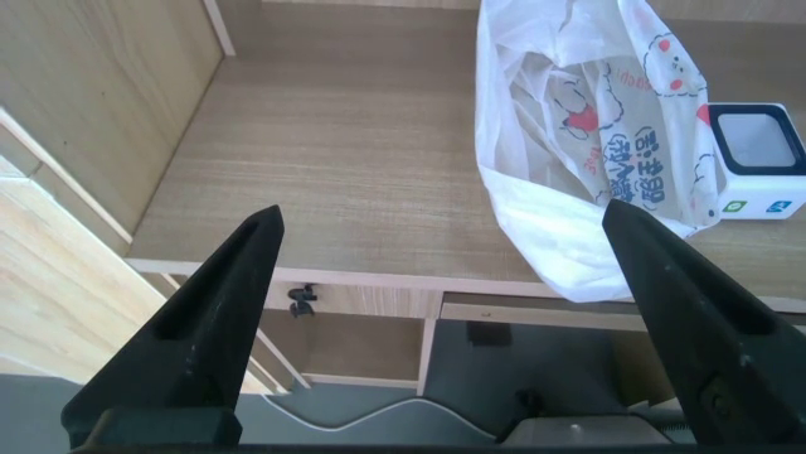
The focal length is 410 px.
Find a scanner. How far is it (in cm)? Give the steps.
Pixel: (756, 159)
Edge pixels: (756, 104), (756, 218)
Span in pixels = 218 - 104 = 114 px
Physical span ≈ 12.4 cm
Distance = focal length · physical span / span in pixels = 410 · 12.4 / 114 = 44.6 cm
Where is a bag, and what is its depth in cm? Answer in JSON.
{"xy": [592, 139], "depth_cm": 49.8}
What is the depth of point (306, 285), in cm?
44.1
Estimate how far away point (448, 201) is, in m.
0.45
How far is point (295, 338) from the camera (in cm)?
86.4
